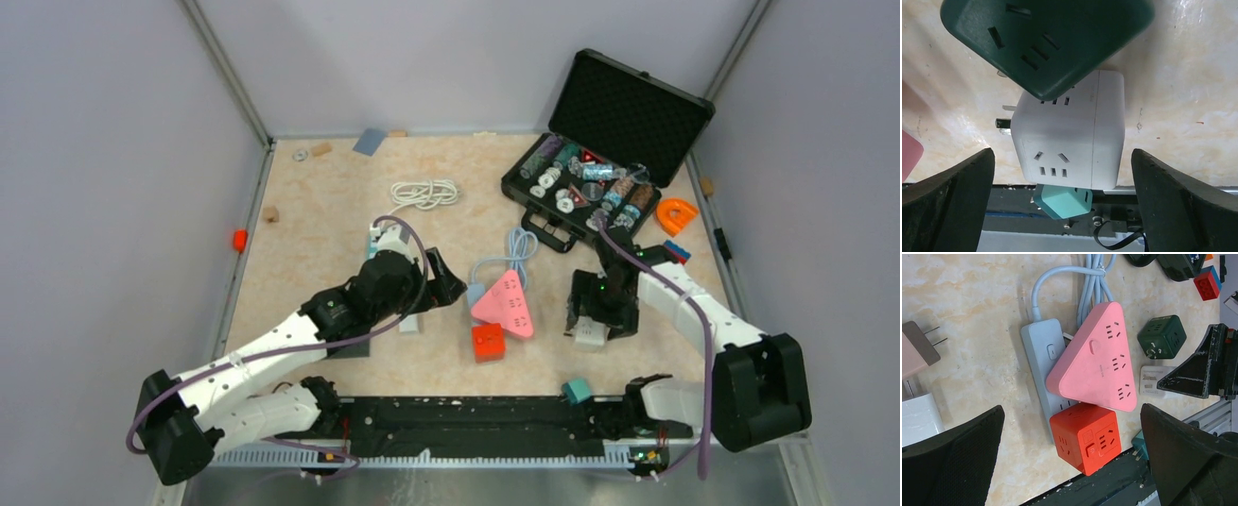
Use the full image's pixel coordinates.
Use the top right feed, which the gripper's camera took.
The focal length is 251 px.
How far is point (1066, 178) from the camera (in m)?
0.14
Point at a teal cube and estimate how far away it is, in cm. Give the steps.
Position in the image: (1061, 202)
Edge pixels: (1033, 200), (1091, 206)
Apparent size = √((1091 - 1033)² + (206 - 200)²) = 58 px
True size ≈ 5.8 cm
Depth = focal length · true size / apparent size = 251 · 5.8 / 58 = 25.1 cm
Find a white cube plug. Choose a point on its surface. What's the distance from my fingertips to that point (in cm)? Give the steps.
Where the fingertips would meet: at (1063, 152), depth ≈ 14.9 cm
White cube plug: at (1067, 130), depth ≈ 11.9 cm
Forward = object depth - fingertip depth = 11.9 - 14.9 = -3.0 cm
Right of the fingertips ≈ 0.3 cm
Down from the fingertips ≈ -1.4 cm
Distance = √(forward² + right² + down²) = √((-3.0)² + 0.3² + (-1.4)²) = 3.3 cm
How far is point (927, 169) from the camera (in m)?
0.28
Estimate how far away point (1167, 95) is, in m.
0.17
